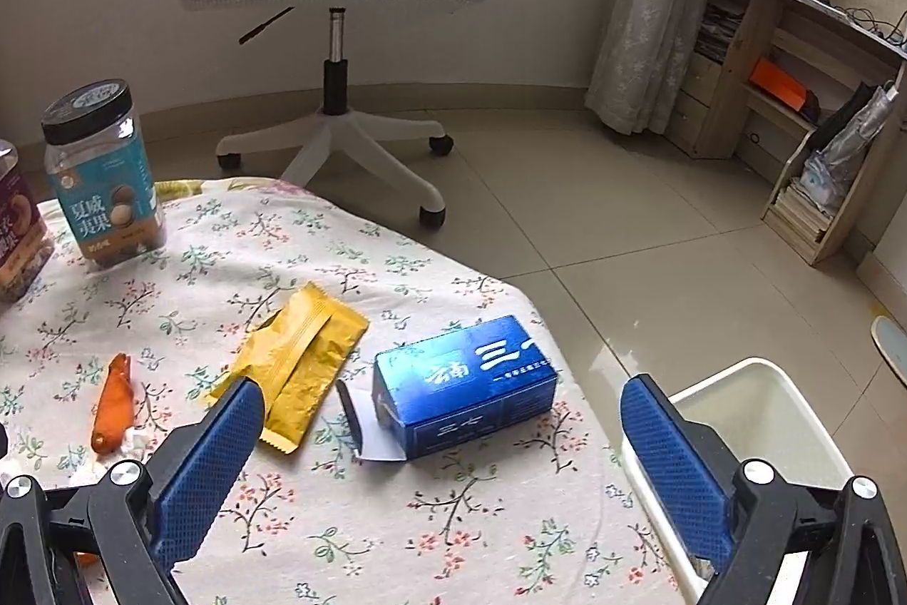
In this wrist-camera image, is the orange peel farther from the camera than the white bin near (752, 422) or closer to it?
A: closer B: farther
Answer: A
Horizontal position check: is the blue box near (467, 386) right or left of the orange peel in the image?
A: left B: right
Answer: B
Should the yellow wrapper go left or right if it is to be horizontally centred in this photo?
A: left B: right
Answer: B
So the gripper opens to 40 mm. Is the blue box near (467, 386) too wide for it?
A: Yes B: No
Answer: A
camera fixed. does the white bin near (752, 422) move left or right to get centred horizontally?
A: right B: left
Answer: B
